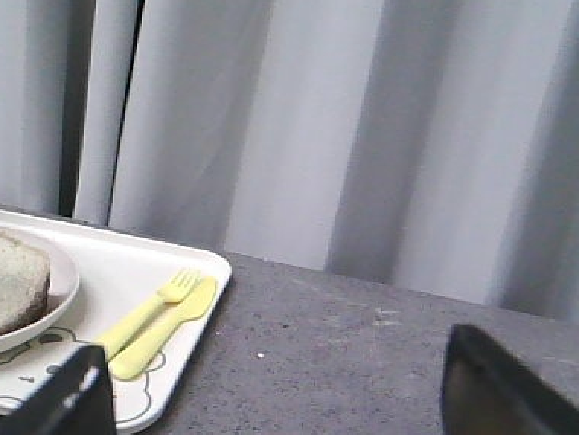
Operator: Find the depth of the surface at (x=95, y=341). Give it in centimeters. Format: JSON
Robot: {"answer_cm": 54.3}
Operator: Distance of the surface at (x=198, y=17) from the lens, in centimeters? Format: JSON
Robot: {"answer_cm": 67.5}
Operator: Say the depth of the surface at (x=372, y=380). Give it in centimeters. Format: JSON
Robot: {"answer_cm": 57.3}
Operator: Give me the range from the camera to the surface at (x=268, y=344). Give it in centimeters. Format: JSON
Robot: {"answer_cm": 59.6}
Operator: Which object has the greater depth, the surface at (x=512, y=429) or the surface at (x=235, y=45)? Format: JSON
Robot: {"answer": "surface at (x=235, y=45)"}
